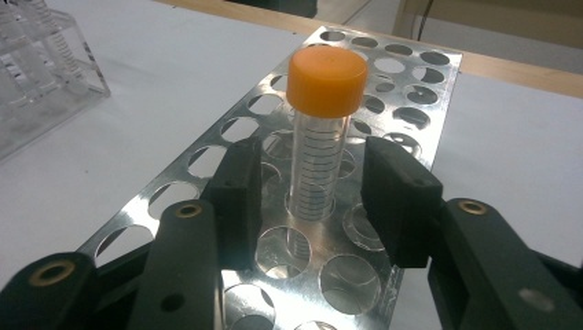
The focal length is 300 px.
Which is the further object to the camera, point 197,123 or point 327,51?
point 197,123

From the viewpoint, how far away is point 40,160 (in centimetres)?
23.0

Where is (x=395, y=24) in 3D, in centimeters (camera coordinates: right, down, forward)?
(50.2, -67.9, 143.5)

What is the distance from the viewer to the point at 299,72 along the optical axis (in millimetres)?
76

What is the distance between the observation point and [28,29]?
220 millimetres

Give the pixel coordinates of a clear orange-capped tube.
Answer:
[319,138]

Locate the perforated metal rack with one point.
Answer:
(208, 161)

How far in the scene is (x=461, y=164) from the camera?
0.765 feet

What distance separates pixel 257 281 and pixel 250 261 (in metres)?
0.017

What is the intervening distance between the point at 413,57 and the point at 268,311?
177 millimetres

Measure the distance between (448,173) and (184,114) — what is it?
22.6 cm

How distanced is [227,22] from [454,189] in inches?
13.82

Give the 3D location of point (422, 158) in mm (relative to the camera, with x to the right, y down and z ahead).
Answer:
(55, -2, 125)

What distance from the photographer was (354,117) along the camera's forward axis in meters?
0.150

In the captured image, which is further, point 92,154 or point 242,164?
point 92,154

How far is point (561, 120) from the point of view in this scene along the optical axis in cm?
27.0

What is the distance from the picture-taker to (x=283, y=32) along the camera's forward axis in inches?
15.17

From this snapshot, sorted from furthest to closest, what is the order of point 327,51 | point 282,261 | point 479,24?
point 479,24, point 282,261, point 327,51

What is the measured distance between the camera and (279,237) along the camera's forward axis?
0.105m
